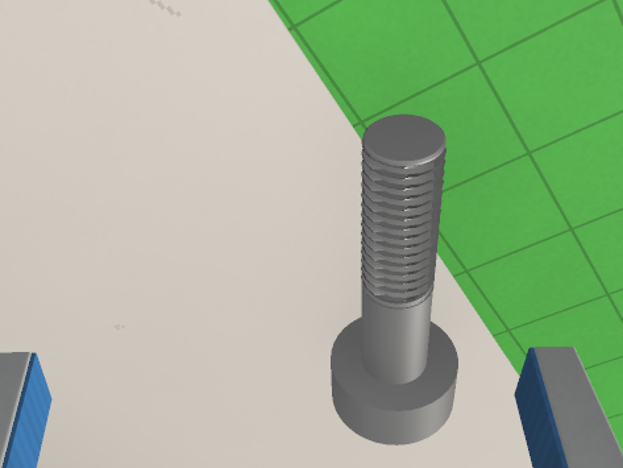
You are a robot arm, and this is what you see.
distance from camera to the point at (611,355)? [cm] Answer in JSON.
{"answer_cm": 14.1}
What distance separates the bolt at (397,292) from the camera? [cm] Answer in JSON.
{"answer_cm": 10.8}
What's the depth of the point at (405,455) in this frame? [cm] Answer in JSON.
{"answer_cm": 16.1}
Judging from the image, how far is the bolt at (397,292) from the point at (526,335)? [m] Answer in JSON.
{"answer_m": 0.039}
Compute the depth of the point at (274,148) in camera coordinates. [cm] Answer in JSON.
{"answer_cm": 11.0}
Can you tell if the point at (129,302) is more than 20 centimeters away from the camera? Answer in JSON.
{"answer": false}
